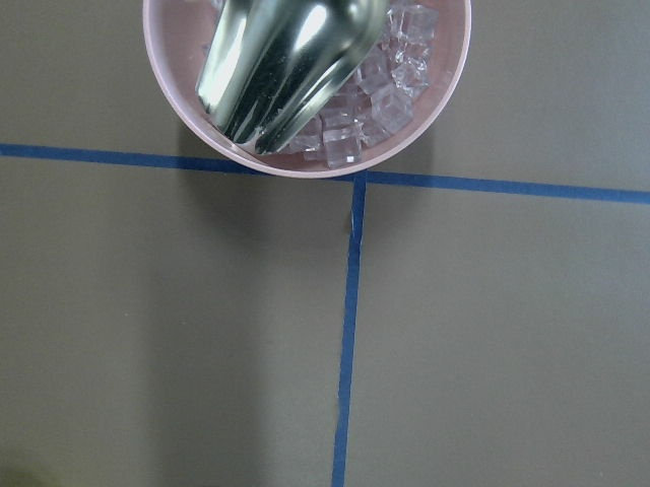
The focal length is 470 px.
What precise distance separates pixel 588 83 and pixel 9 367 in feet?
1.723

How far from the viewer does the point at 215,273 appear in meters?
0.380

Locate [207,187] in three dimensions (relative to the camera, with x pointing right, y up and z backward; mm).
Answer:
(-96, 44, -381)

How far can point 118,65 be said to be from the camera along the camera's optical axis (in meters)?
0.379

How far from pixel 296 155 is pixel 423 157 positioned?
11.5 cm

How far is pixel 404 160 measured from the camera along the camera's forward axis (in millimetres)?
383

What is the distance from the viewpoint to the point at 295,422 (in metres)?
0.380

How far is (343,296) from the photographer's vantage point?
38.2cm

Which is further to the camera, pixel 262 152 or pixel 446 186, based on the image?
pixel 446 186

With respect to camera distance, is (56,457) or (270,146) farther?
(56,457)

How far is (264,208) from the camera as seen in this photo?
15.01 inches

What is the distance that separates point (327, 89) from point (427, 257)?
0.520 ft

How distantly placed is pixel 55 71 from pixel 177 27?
134 millimetres

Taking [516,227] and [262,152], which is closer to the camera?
[262,152]

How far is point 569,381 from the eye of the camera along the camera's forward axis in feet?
1.261

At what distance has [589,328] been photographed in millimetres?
385

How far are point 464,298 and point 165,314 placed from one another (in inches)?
9.58

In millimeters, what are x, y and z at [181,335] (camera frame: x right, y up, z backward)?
(-117, -76, -379)

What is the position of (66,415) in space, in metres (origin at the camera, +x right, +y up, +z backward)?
(-0.209, -0.140, -0.377)

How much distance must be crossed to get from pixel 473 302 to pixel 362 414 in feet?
0.422

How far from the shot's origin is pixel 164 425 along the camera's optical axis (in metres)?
0.378
